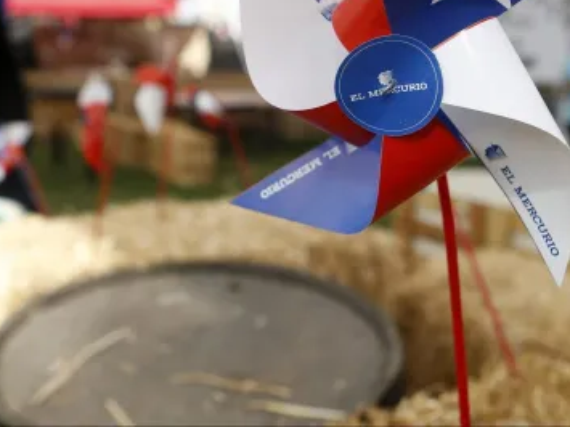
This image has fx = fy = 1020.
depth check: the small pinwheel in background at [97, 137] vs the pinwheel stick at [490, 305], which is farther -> The small pinwheel in background
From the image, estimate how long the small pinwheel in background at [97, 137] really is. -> 37.9 centimeters
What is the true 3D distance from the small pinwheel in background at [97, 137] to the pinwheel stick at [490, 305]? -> 106.1 centimeters
